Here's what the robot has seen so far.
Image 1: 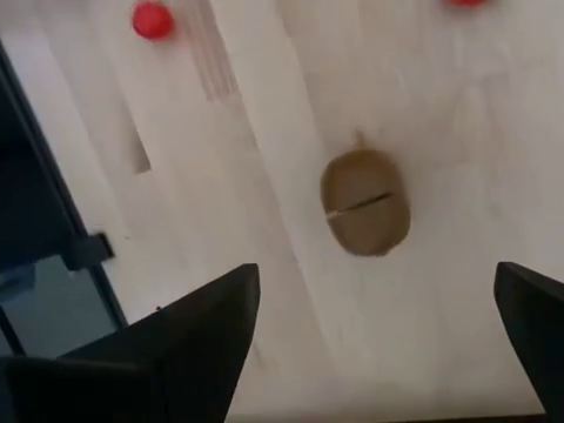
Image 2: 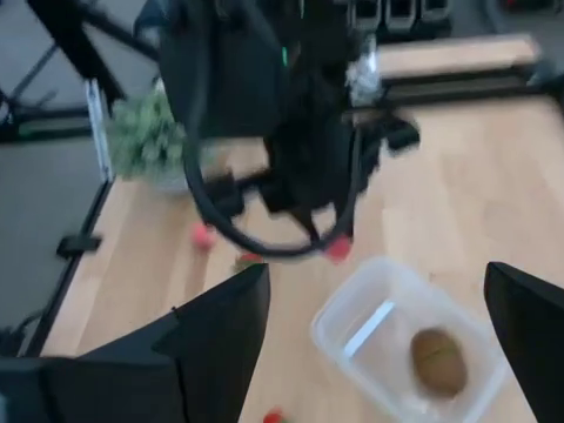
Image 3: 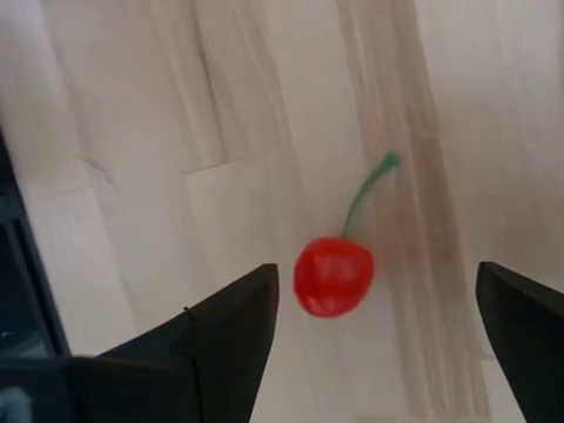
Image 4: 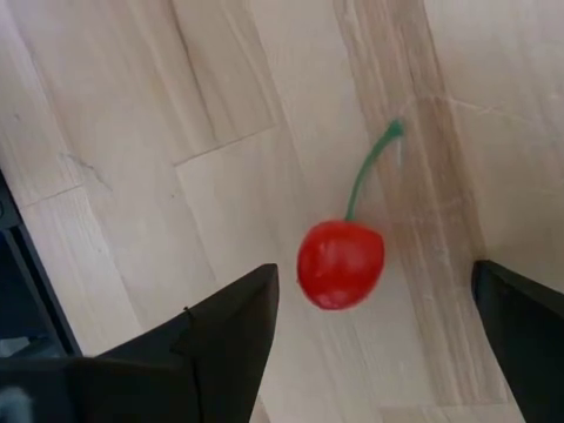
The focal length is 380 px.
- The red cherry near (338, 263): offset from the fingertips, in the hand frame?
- 11 mm left; 10 mm up; 10 mm back
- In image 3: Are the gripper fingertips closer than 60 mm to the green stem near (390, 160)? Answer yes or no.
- yes
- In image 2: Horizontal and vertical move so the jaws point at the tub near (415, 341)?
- 65 mm right; 199 mm down
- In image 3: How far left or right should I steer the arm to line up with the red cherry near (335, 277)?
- 12 mm left
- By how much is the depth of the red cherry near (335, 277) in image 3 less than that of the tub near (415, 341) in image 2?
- 272 mm
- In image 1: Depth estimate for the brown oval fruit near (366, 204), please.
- roughly 218 mm
